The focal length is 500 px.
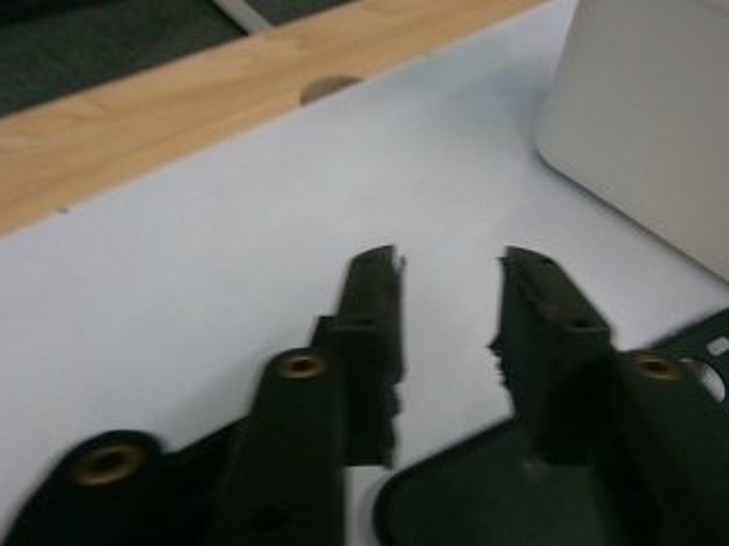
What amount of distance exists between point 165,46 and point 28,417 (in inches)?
57.21

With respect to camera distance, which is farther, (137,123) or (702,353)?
(137,123)

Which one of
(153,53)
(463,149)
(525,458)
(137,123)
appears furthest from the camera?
(153,53)

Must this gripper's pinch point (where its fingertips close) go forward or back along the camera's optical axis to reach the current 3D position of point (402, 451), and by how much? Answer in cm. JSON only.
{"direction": "forward", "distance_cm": 3.7}

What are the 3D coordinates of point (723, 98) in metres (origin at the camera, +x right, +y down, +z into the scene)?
(0.118, -0.057, 0.152)

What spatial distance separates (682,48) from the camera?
15.3 centimetres

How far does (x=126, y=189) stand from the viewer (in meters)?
0.205

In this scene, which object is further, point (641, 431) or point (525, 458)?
point (525, 458)

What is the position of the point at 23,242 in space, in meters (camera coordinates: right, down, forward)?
(-0.122, -0.011, 0.187)

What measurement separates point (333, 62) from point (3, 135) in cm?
17.4

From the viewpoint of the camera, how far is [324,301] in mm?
179

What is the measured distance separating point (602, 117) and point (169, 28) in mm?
1520

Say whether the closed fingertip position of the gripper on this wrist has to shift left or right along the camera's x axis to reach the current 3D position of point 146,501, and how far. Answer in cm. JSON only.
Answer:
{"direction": "left", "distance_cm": 4.3}

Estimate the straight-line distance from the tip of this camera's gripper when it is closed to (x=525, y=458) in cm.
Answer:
6.0

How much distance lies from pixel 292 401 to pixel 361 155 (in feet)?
0.572

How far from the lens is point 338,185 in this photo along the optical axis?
0.213m

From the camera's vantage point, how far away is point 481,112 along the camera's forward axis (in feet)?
0.822

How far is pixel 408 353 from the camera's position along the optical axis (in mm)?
168

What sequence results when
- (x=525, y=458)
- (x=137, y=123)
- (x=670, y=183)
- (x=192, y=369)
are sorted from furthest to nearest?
(x=137, y=123) → (x=670, y=183) → (x=192, y=369) → (x=525, y=458)

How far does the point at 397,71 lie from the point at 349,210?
0.106 meters

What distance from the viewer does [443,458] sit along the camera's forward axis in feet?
0.456

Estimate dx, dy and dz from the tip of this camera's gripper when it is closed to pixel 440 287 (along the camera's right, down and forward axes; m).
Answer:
(0.010, -0.002, 0.072)

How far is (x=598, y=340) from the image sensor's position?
73mm

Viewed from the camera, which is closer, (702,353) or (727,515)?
(727,515)

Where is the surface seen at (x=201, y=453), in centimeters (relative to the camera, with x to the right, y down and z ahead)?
(-2.2, 2.5, 6.9)

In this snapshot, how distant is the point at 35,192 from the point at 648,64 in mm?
254

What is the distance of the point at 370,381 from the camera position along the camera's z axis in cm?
8.0
